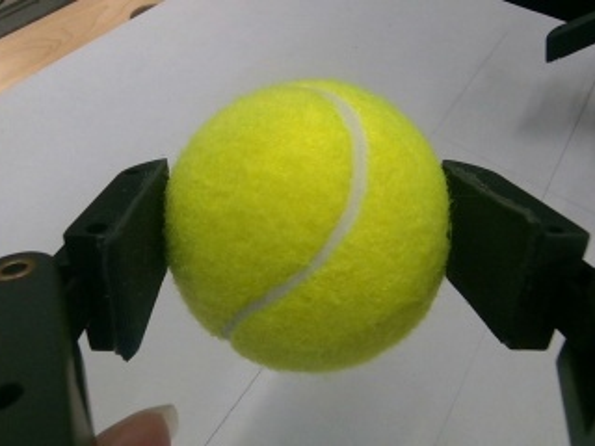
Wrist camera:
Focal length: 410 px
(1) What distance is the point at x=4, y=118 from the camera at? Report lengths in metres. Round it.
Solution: 0.30 metres
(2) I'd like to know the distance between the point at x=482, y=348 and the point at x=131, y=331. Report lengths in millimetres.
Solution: 213 millimetres
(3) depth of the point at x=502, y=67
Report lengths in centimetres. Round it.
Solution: 39 centimetres
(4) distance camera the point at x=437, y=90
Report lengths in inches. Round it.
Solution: 14 inches
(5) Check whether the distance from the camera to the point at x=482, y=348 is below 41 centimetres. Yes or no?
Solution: yes
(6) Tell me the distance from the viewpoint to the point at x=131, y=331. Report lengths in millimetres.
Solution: 82 millimetres
